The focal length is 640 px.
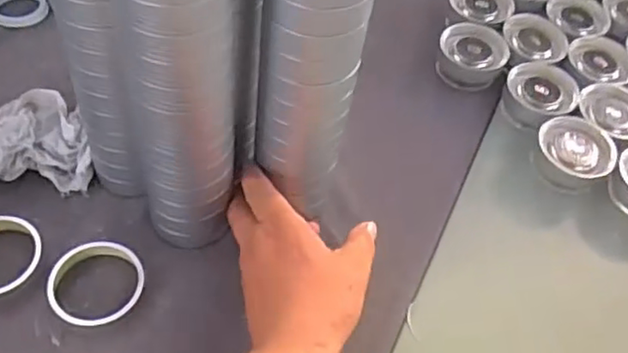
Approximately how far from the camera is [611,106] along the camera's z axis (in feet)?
1.940

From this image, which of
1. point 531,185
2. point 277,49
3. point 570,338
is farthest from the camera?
point 531,185

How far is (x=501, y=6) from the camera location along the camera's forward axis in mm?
644

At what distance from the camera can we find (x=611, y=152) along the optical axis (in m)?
0.555

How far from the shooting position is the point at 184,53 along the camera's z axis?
1.160 feet

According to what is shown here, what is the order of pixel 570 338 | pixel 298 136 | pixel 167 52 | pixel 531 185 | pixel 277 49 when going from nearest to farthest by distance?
pixel 167 52, pixel 277 49, pixel 298 136, pixel 570 338, pixel 531 185

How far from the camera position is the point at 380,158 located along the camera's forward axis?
1.818 ft

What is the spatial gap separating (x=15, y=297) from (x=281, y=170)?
0.211 metres

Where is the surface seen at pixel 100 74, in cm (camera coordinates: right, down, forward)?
(-14.0, -6.7, 41.5)

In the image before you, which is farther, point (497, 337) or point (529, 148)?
point (529, 148)

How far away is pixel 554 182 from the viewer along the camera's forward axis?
56.4 centimetres

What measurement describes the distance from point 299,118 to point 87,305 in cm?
20.5

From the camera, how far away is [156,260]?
480 mm

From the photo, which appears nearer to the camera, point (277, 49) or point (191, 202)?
point (277, 49)

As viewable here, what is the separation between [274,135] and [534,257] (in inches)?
9.41

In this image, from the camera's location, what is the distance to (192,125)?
1.319ft

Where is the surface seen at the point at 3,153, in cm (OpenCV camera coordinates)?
(-23.6, -1.7, 47.8)

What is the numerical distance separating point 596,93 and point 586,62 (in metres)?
0.050

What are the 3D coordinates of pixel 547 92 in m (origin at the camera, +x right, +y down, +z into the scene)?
(0.213, -0.077, 0.595)

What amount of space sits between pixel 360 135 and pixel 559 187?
17.6 cm

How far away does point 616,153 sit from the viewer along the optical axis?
1.810ft

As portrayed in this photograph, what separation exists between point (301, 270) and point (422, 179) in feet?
0.621
